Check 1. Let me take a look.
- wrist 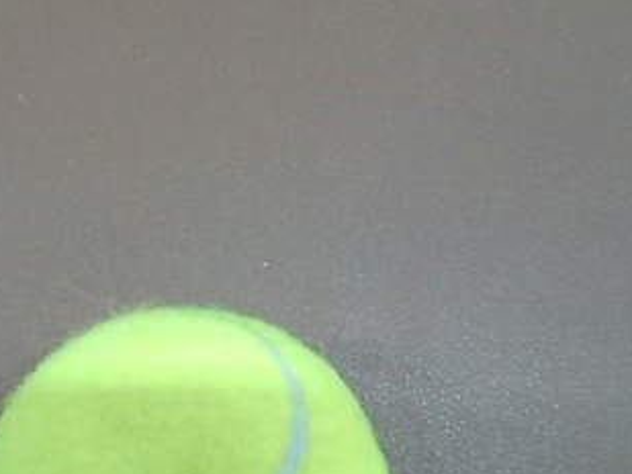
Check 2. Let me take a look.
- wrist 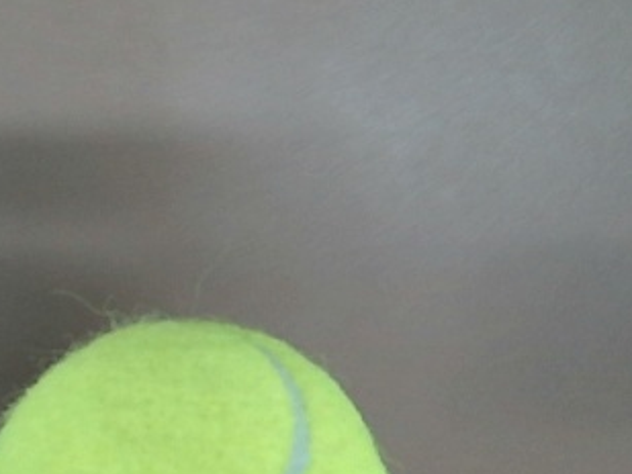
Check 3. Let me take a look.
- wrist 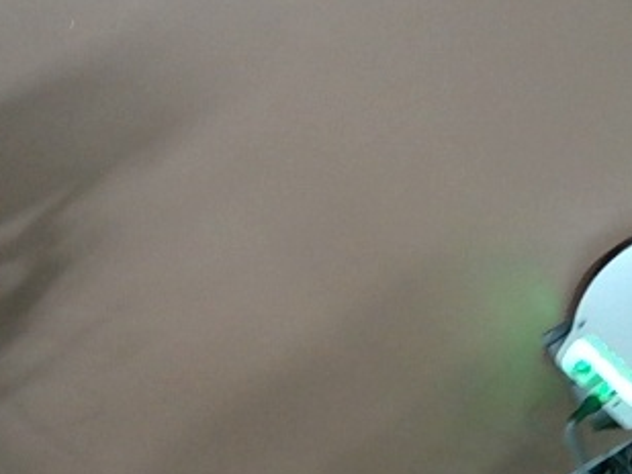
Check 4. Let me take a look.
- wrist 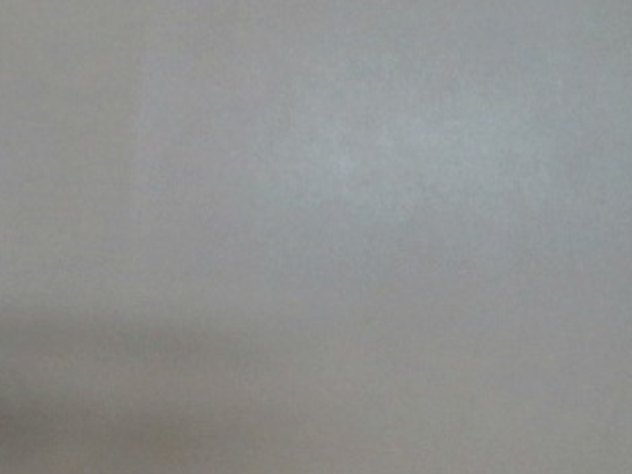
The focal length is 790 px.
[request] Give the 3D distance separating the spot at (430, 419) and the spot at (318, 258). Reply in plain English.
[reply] My estimate is 0.159 m.
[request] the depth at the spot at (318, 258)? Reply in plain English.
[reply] Depth: 0.637 m.
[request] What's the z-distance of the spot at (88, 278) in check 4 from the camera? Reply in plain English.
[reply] It's roughly 0.629 m from the lens.
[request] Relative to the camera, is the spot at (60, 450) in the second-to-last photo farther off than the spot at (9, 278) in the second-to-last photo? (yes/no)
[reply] yes
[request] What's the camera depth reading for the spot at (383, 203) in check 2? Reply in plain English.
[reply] Somewhere near 0.297 m.
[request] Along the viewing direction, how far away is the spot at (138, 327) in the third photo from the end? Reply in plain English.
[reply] Its depth is about 0.123 m.
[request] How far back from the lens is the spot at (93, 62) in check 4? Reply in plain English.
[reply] Depth: 0.625 m.
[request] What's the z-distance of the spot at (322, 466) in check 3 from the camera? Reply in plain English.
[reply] About 0.710 m from the camera.
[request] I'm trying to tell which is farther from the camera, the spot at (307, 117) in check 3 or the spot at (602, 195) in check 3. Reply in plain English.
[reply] The spot at (602, 195) in check 3, I'd say.
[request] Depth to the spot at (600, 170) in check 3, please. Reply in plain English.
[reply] Depth: 0.648 m.
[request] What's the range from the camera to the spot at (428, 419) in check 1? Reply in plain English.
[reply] 0.167 m or so.
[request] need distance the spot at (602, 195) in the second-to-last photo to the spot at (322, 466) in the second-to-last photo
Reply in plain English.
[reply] ~0.334 m
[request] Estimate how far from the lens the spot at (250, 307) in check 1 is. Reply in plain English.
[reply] About 0.168 m from the camera.
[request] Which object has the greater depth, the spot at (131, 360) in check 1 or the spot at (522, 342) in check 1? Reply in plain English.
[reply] That's the spot at (522, 342) in check 1.
